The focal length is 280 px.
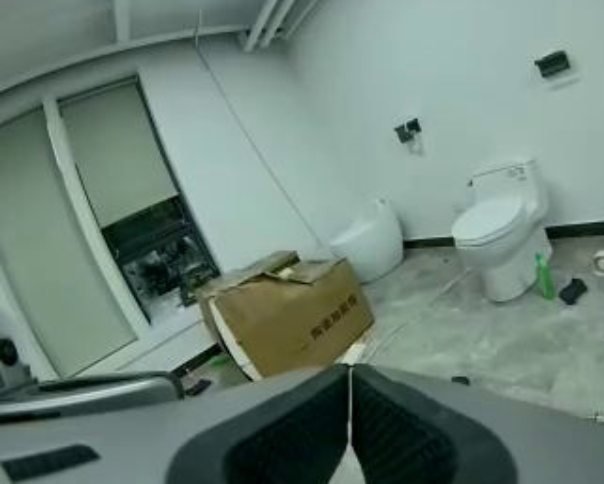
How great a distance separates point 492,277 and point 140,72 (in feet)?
10.559

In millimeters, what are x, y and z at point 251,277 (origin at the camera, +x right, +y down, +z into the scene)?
(-262, 184, 1479)

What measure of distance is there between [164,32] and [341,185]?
233.8 cm

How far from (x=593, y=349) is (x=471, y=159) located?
149.0 cm

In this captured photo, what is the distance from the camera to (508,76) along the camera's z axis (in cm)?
129.2

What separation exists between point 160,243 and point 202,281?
509 millimetres

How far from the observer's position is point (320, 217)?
116.52 inches

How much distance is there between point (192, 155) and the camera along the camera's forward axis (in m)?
2.487

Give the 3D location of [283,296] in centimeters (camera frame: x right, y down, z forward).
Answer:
(-10.2, 29.0, 151.7)

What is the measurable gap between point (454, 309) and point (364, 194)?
1728 mm

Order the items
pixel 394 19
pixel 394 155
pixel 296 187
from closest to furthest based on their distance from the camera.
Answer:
pixel 394 19 < pixel 394 155 < pixel 296 187

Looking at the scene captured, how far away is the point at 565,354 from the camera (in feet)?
2.585

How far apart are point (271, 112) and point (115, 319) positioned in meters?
2.405

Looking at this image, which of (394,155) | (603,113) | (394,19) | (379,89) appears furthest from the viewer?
(394,155)

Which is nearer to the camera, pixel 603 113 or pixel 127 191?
pixel 603 113

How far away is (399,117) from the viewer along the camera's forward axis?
6.952ft

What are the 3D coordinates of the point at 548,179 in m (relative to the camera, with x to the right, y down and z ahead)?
(1.547, -0.381, 1.376)

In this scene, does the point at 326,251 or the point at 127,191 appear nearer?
the point at 127,191

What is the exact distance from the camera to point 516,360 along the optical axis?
3.029ft

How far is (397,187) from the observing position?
2.495 meters

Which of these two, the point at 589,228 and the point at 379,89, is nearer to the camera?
the point at 589,228

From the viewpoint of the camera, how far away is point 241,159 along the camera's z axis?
265.8 cm

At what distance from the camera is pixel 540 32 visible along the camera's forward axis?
1009 millimetres
